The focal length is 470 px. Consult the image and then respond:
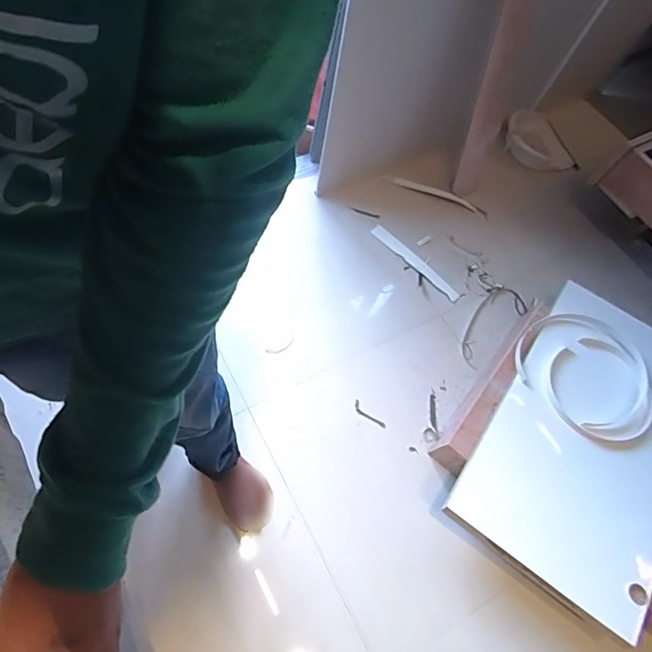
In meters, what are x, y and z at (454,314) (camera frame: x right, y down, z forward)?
(0.348, -0.035, 1.369)

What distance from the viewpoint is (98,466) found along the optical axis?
0.246m

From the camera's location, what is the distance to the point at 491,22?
1.149 m

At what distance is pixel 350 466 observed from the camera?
114.9 cm

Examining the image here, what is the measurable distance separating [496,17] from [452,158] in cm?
40.4

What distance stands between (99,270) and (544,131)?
72.70 inches

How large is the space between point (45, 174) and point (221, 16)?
6.59 inches

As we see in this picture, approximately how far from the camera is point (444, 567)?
1.069 meters

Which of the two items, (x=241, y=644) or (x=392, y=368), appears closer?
(x=241, y=644)

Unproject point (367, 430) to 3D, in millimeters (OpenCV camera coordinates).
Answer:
(93, 254, 1188)

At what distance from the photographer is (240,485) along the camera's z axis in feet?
3.523

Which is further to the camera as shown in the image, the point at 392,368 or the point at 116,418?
the point at 392,368

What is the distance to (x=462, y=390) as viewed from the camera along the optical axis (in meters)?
1.227

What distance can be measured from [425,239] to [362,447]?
65.2 centimetres

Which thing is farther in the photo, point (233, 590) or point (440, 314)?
point (440, 314)

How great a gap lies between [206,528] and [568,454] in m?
0.795

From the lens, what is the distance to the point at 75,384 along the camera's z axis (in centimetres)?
26.3

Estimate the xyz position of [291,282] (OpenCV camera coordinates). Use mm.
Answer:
(-106, -128, 1354)

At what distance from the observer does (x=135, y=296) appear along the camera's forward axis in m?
0.245

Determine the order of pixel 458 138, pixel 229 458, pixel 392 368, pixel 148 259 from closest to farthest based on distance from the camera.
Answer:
1. pixel 148 259
2. pixel 229 458
3. pixel 392 368
4. pixel 458 138

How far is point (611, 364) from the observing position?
119.3 centimetres

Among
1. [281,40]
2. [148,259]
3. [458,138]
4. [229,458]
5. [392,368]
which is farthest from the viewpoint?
[458,138]

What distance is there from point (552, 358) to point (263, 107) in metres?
1.113
